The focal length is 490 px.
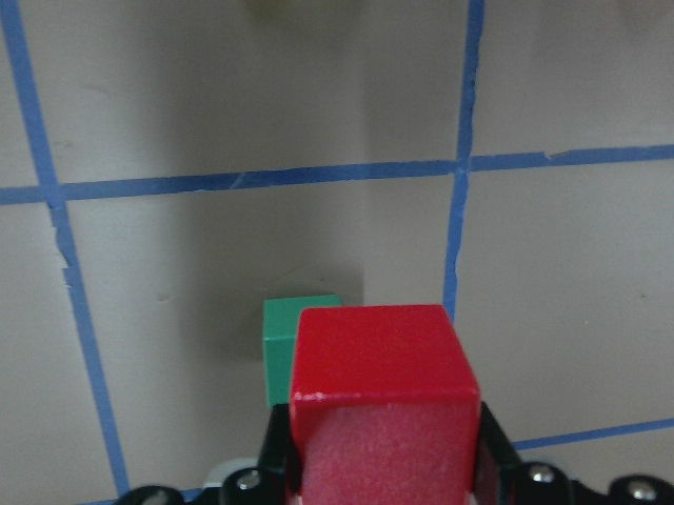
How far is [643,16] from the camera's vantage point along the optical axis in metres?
0.29

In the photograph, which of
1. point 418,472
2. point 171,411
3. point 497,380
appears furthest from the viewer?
point 497,380

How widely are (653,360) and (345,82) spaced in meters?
0.33

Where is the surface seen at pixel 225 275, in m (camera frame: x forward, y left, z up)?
(0.309, 0.072, -0.013)

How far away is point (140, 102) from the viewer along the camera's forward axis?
26.5 cm

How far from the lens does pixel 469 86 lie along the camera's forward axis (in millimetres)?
288

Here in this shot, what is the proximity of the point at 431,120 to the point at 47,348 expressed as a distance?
27.9 centimetres

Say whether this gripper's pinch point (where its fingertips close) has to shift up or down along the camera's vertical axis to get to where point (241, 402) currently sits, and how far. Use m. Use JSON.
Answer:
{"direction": "down", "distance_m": 0.048}

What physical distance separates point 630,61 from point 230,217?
26.1cm

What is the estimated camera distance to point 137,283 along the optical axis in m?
0.30

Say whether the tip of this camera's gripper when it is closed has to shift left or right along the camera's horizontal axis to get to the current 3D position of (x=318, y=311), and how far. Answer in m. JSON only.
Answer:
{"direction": "left", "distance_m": 0.020}

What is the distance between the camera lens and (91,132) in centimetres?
26.7

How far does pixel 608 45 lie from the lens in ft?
0.95

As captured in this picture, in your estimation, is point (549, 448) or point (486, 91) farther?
point (549, 448)

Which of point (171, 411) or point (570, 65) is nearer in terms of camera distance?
point (570, 65)

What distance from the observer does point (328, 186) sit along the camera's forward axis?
0.30 metres

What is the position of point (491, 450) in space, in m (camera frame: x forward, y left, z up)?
(0.121, -0.037, -0.049)

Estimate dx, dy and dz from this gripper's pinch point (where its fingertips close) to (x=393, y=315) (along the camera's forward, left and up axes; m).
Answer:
(0.000, -0.005, 0.037)

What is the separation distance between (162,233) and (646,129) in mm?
313

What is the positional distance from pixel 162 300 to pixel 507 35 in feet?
0.86

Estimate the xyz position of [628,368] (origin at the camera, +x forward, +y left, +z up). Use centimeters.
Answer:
(38.9, -23.0, -9.1)

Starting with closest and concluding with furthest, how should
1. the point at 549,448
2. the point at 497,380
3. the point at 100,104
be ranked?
the point at 100,104
the point at 497,380
the point at 549,448

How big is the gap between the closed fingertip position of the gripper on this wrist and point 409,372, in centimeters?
3.7

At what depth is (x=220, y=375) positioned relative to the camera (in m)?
0.34

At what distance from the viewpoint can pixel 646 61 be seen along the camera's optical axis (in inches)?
11.74

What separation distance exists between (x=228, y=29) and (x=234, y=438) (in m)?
0.27

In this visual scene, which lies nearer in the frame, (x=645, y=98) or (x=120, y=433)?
(x=645, y=98)
